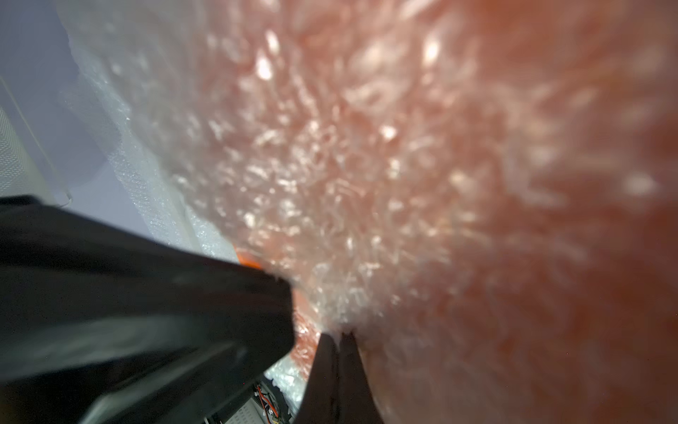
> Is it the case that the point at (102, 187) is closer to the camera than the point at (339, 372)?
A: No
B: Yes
A
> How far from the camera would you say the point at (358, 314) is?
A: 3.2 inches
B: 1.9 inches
A
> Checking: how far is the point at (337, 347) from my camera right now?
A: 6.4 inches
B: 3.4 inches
B
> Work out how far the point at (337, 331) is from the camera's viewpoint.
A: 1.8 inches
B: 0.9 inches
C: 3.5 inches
C
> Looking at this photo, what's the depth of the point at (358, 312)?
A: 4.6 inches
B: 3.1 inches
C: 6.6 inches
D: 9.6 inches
B
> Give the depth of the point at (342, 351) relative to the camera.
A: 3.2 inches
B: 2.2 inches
A
